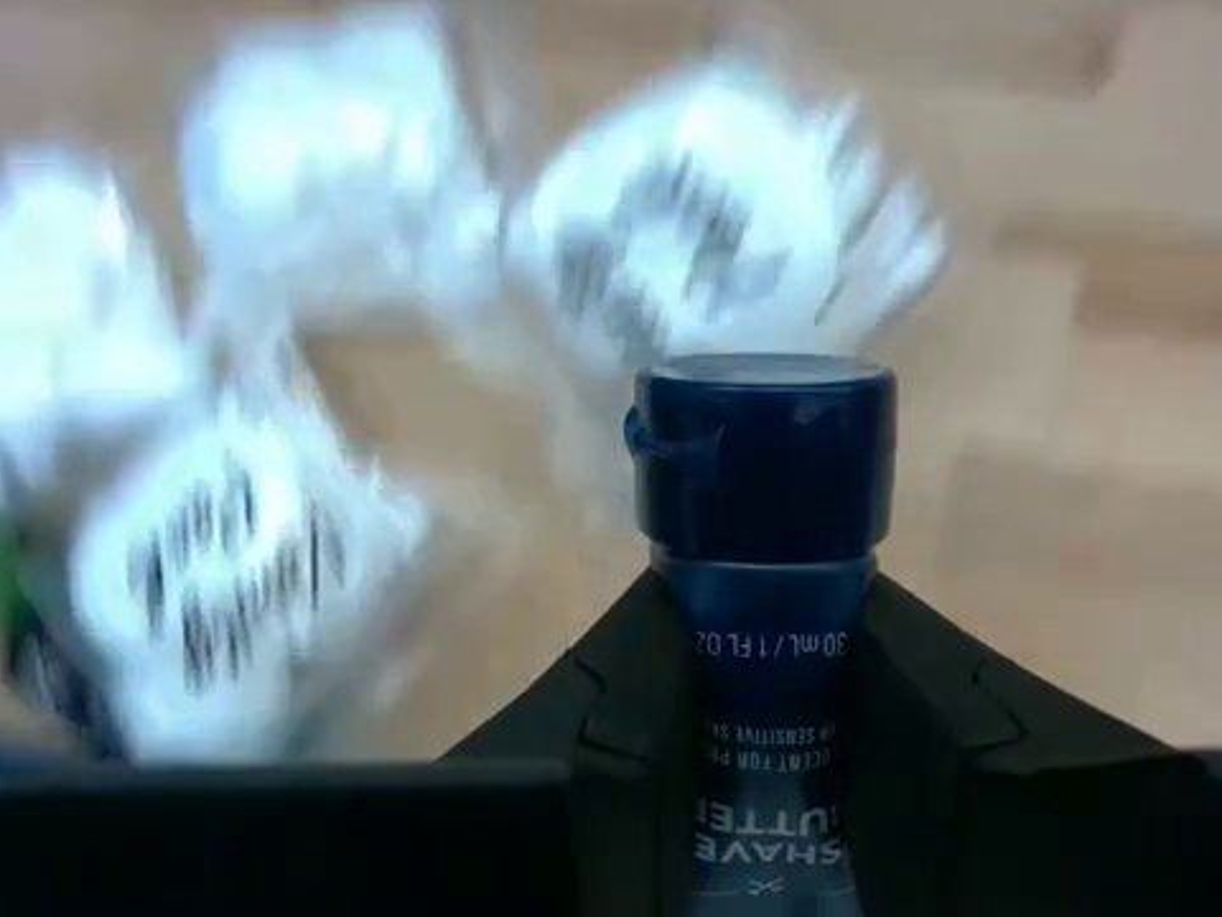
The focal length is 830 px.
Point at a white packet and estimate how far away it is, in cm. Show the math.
Location: (34, 352)
Edge pixels: (38, 146), (38, 505)
Size in the image = 505 - 146 = 359 px
Actual size ≈ 10.0 cm
Distance from the camera = focal length · actual size / size in the image = 830 · 10.0 / 359 = 23.1 cm
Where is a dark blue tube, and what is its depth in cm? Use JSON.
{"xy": [757, 431], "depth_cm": 8.1}
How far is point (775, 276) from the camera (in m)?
0.179
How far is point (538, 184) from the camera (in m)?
0.193
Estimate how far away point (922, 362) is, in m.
0.194
